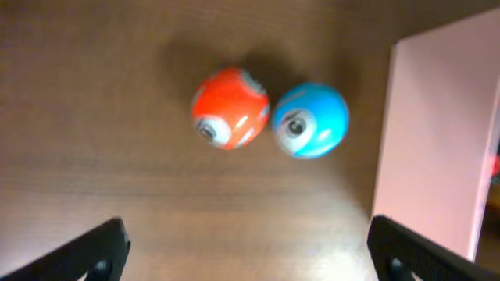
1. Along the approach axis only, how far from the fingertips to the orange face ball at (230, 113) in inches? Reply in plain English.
Along the tool axis, the orange face ball at (230, 113) sits beyond the tool tip by 3.8 inches.
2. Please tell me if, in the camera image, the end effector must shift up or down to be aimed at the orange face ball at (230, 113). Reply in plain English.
To face the orange face ball at (230, 113) head-on, the arm should shift in its camera frame up.
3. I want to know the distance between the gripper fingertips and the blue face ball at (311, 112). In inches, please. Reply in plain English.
The blue face ball at (311, 112) sits 4.5 inches from the gripper's fingertips.
